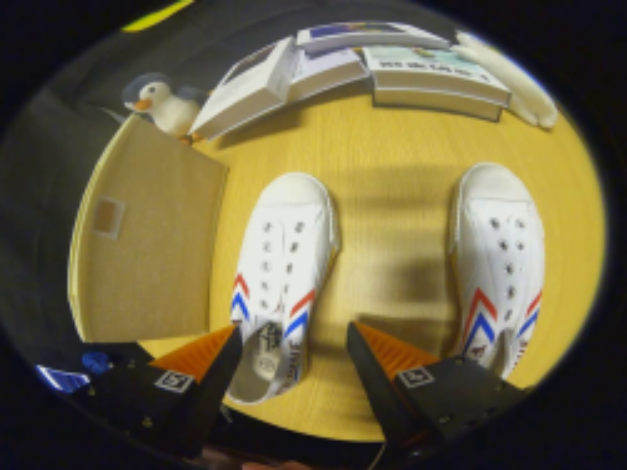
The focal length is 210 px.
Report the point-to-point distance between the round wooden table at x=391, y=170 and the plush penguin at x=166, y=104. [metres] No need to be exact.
0.41 m.
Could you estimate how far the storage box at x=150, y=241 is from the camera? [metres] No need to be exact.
0.17 m.
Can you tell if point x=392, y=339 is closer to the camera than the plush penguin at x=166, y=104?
Yep.
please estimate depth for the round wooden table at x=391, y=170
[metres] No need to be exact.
0.20 m.
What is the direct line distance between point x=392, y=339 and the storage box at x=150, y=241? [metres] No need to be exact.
0.24 m.
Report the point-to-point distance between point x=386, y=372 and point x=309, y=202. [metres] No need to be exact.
0.15 m.
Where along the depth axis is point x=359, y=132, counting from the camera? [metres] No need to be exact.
0.22 m.
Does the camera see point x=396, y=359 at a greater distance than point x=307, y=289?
Nope.
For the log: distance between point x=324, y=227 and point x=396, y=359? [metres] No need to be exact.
0.12 m.
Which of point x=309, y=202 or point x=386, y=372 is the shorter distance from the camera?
Point x=386, y=372.
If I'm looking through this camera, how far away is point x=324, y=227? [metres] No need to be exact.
0.17 m.
